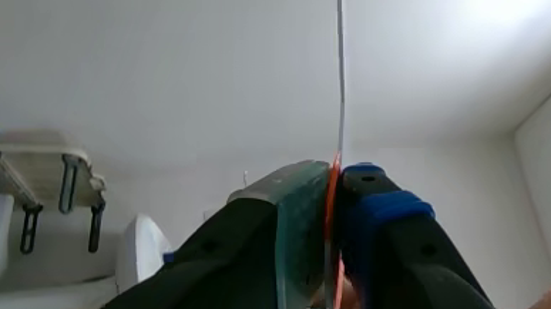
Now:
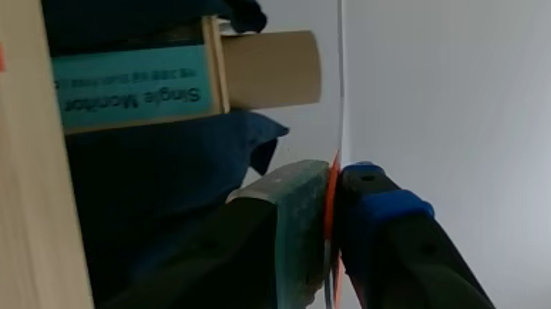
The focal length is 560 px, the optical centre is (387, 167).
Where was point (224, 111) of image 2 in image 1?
out of view
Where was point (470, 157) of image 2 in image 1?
out of view
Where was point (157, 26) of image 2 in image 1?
out of view
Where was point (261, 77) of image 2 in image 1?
out of view
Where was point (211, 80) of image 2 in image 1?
out of view
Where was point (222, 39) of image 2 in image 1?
out of view
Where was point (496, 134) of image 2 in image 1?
out of view
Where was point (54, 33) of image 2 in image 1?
out of view
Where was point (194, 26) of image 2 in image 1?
out of view
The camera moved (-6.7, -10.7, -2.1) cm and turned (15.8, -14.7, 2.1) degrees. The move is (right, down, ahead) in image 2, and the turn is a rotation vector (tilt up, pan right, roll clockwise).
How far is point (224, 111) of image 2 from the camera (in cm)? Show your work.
In image 1: out of view, so can't triangulate
Depth by eye: about 54.1 cm
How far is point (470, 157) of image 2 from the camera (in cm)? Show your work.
In image 1: out of view, so can't triangulate
Depth by eye: about 144.5 cm
